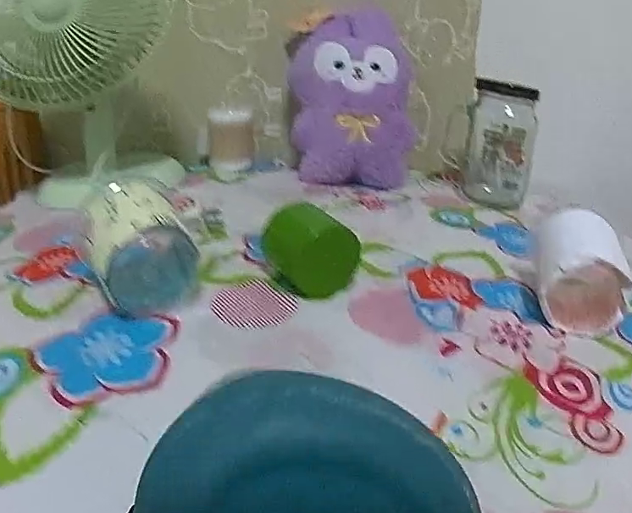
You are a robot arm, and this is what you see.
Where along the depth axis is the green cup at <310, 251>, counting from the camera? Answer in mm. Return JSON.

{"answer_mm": 318}

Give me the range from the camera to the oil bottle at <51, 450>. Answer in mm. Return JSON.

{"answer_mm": null}

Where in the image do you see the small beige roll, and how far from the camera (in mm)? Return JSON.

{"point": [232, 137], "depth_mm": 614}

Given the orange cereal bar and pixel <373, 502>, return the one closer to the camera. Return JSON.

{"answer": null}

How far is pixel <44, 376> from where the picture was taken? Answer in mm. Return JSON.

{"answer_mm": 244}

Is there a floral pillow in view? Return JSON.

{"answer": false}

